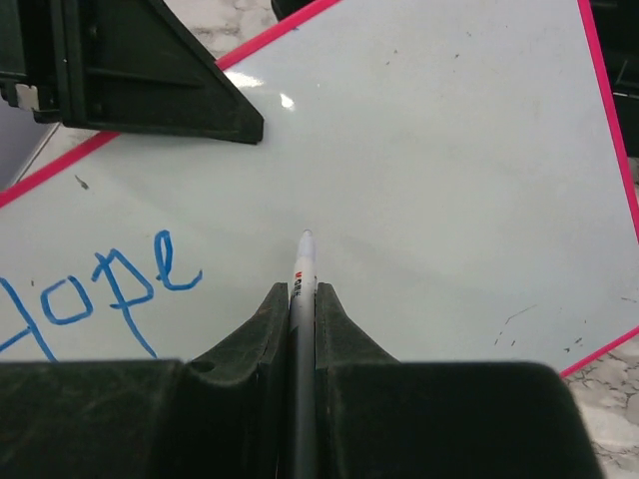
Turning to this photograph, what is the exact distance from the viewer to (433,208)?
0.741ft

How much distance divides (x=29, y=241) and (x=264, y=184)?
4.80 inches

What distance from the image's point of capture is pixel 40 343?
0.694 feet

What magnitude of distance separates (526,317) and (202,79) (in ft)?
0.786

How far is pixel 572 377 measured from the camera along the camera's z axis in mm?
303

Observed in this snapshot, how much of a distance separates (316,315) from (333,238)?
0.376 feet

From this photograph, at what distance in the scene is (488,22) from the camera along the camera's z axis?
0.665 feet

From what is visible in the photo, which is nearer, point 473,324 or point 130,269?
point 130,269

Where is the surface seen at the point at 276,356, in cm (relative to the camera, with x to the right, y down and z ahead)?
(-0.9, 2.4, 8.0)

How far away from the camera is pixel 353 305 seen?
0.234 meters

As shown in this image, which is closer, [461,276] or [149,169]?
[149,169]

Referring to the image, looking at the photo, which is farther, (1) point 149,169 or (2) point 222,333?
(2) point 222,333

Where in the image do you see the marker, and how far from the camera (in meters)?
(300, 274), 0.147 meters

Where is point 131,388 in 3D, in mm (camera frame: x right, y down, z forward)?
(-16, 12, 32)

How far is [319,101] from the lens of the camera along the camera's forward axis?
0.201m

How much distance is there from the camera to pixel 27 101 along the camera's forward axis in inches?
5.70

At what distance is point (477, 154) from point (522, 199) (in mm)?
41

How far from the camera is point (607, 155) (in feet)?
0.749
